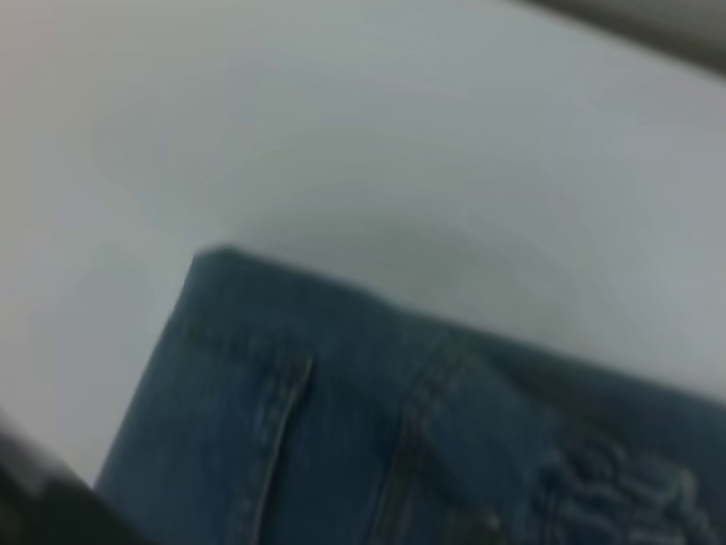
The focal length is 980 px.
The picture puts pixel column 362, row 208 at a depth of 44 centimetres.
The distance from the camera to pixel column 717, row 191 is 39 centimetres.
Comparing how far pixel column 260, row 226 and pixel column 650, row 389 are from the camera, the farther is pixel column 260, row 226.
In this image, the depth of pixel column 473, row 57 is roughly 45 centimetres.
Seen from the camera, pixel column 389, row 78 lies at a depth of 46 centimetres.
